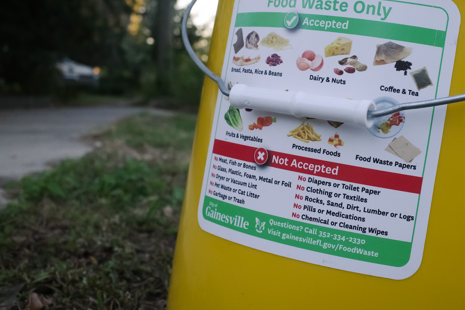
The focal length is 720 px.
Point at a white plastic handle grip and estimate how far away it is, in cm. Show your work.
Pixel: (303, 104)
Edge pixels: (230, 94), (376, 107)
Apparent size = sqrt((376 - 230)^2 + (107 - 94)^2) = 147 px
Real size: about 9.2 cm
Depth = focal length * real size / apparent size = 720 * 9.2 / 147 = 45.1 cm
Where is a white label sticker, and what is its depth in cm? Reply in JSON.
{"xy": [330, 158], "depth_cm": 45.9}
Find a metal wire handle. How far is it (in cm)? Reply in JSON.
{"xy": [459, 96], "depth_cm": 43.9}
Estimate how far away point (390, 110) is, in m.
0.443
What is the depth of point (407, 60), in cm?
45.6
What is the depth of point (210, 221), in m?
0.501
